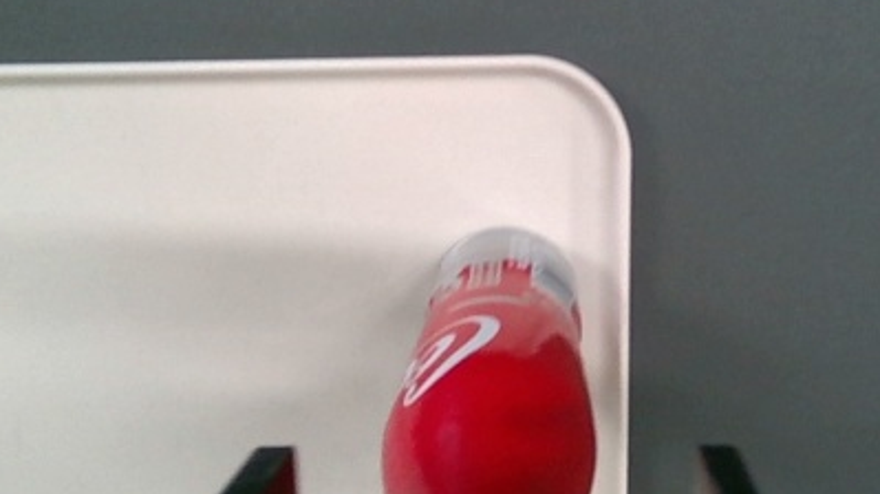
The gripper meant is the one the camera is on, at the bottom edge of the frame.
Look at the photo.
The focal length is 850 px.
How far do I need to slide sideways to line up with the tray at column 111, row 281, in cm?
Left: 14.5 centimeters
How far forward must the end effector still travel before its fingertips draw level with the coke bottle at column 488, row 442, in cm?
2.1 centimeters
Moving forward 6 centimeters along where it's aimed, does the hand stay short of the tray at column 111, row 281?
Yes
